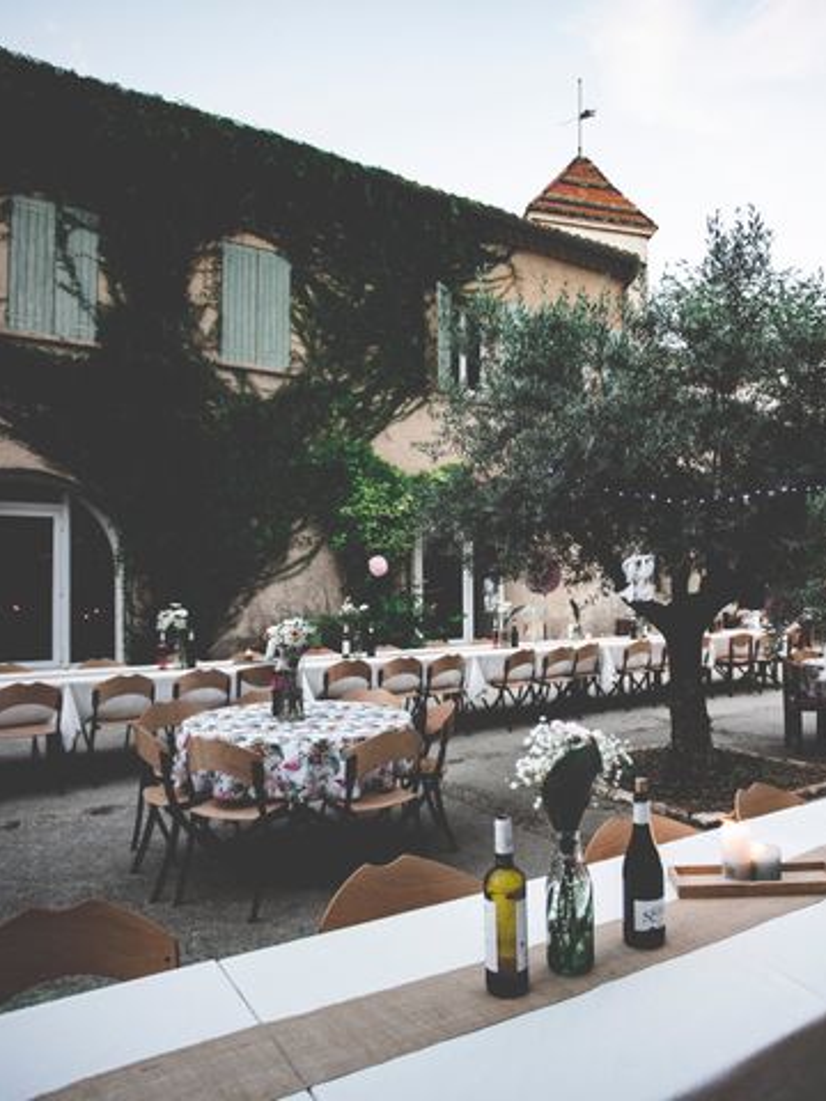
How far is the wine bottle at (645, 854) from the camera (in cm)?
176.8
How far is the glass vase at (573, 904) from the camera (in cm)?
164.5
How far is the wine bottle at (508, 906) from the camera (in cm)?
155.2
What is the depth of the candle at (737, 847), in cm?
212.3
